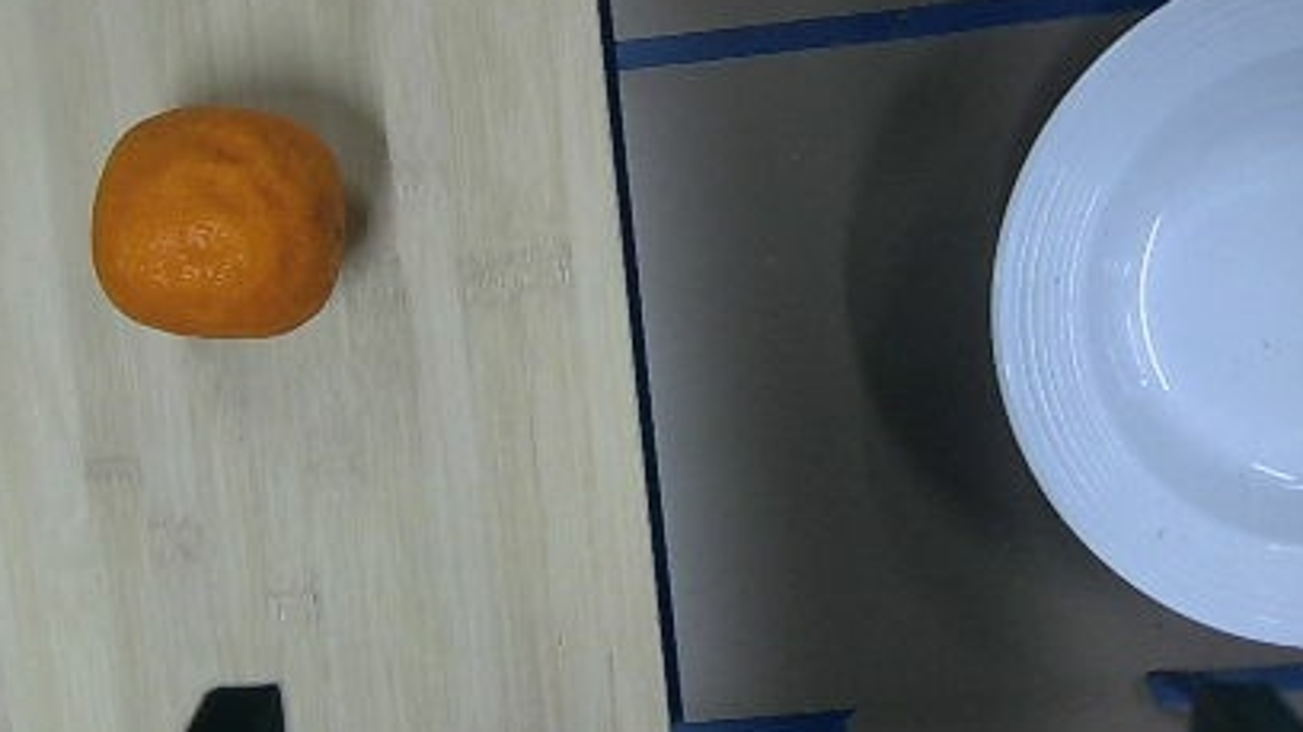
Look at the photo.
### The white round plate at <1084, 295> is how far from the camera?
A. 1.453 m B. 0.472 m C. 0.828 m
B.

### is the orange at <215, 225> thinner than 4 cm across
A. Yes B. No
B.

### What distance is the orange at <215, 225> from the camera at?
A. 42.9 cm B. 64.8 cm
A.

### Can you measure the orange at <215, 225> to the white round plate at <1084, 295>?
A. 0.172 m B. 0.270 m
B.

